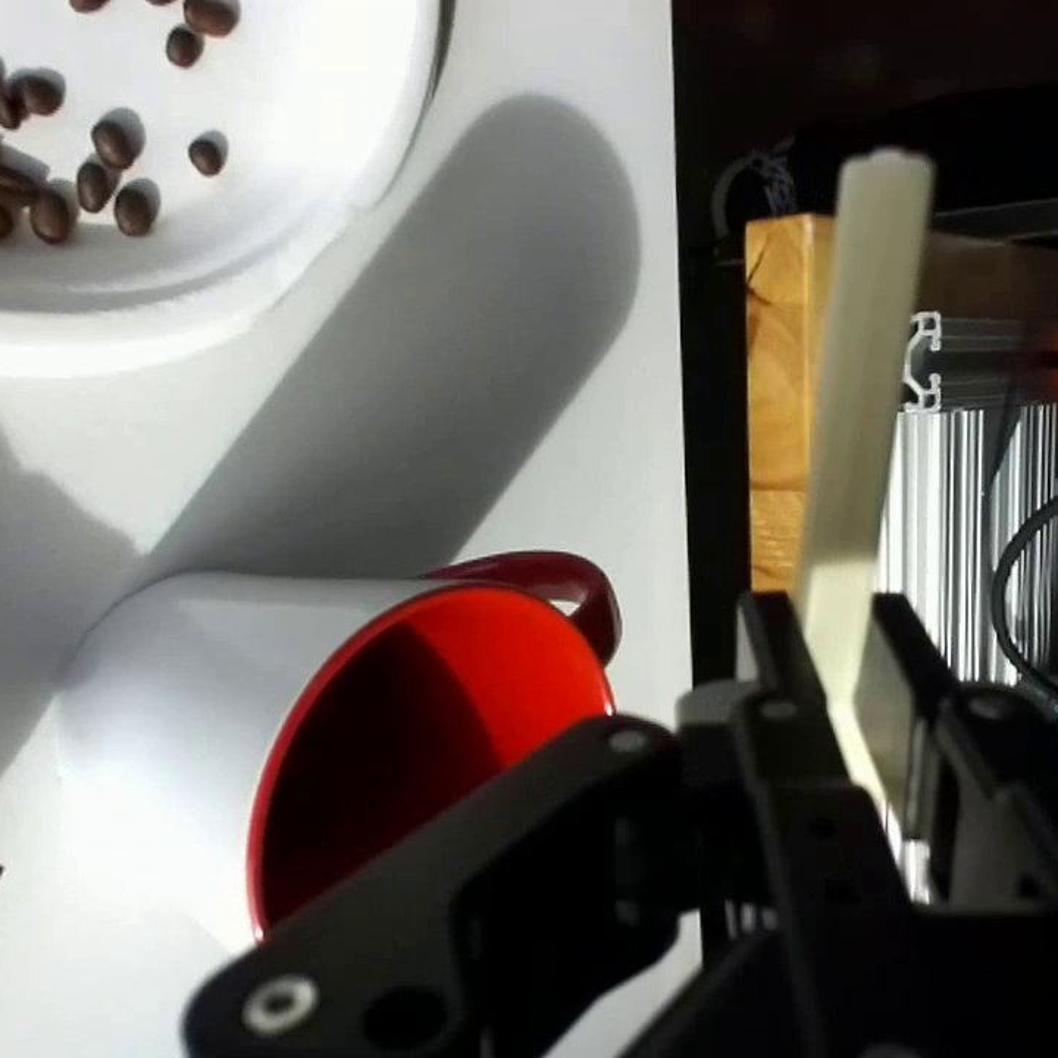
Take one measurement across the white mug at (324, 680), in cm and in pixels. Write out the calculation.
Real span ~ 10.8 cm
Edge pixels: (120, 814), (522, 552)
Span in the image = sqrt((522 - 120)**2 + (814 - 552)**2) = 480 px
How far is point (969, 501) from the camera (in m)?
0.433
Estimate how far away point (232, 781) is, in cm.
18.4
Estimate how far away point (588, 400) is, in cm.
37.5
